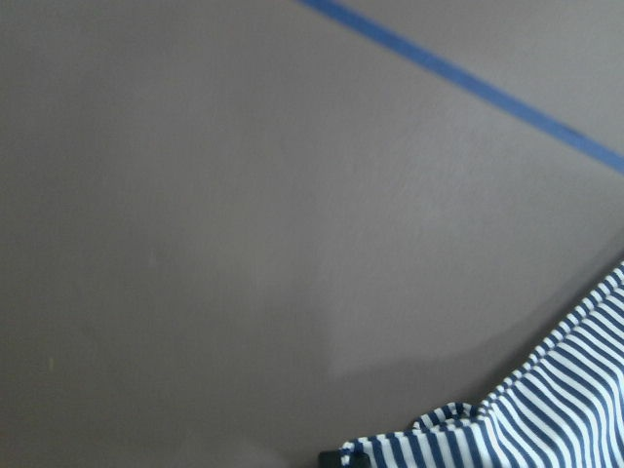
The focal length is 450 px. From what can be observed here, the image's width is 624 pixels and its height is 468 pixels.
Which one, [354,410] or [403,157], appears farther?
[403,157]

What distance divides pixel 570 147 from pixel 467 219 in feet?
0.282

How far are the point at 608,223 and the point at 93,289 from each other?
27.8cm

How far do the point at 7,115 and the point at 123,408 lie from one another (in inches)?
5.26

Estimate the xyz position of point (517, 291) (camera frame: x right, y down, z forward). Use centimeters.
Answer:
(10.9, 2.9, 24.3)

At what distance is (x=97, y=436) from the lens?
0.597 feet

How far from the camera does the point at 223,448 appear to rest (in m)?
0.192

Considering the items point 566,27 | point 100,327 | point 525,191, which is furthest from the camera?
point 566,27

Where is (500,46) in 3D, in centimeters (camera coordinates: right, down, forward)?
(11.1, -11.3, 26.8)

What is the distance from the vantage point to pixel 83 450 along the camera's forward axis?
0.591 feet

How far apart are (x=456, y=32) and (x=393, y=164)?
0.094 metres

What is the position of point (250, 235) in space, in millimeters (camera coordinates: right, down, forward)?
(-29, -1, 208)

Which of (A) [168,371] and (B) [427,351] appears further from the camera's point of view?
(B) [427,351]

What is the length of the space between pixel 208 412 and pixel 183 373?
20 millimetres

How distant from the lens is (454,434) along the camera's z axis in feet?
0.683

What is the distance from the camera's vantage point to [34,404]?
17.9cm

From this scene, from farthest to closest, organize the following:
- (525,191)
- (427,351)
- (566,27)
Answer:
1. (566,27)
2. (525,191)
3. (427,351)

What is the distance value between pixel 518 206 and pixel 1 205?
25.1cm

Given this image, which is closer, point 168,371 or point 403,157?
point 168,371

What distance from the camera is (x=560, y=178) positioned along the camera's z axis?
0.860 ft

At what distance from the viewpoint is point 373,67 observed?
9.65 inches

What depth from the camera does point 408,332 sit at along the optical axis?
22.2cm

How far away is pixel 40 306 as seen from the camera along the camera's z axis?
18.5 centimetres
